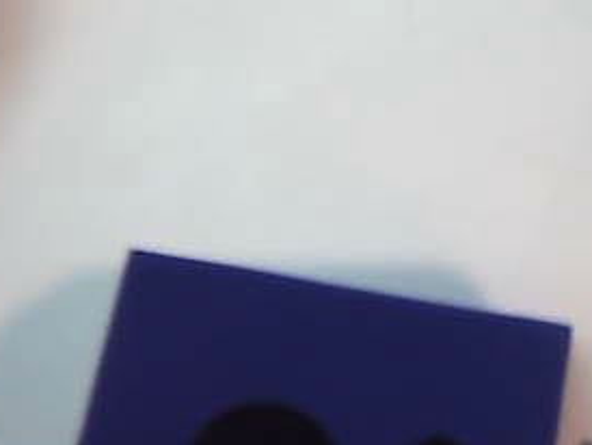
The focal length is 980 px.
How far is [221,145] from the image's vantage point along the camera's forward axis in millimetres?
169

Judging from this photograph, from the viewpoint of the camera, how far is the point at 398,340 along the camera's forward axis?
0.352ft

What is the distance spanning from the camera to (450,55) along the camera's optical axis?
161 mm

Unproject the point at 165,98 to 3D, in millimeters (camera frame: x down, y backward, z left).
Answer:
(-21, -172, 22)

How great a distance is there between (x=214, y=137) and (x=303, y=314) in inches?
2.57

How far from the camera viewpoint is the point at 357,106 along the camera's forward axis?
0.536 ft

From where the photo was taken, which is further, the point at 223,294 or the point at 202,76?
the point at 202,76

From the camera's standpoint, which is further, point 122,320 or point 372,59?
point 372,59

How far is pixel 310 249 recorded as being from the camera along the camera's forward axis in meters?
0.163

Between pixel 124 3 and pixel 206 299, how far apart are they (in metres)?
0.082

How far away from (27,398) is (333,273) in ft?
0.176

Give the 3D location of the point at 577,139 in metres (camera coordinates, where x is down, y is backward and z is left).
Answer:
(-0.013, -0.154, -0.045)

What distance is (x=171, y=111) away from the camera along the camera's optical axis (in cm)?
17.2

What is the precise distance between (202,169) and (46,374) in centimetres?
4.1

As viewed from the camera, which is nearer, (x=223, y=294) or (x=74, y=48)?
(x=223, y=294)

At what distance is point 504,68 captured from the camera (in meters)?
0.158

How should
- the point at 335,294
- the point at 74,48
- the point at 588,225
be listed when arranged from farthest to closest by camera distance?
the point at 74,48, the point at 588,225, the point at 335,294

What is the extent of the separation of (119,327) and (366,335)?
0.027 meters

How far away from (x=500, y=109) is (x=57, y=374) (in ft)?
0.275

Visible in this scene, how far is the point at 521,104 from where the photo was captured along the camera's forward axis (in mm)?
157

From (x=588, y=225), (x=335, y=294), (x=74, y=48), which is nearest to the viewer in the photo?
(x=335, y=294)

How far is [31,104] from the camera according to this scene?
178 mm

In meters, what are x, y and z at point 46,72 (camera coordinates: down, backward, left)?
(-0.027, -0.179, 0.043)
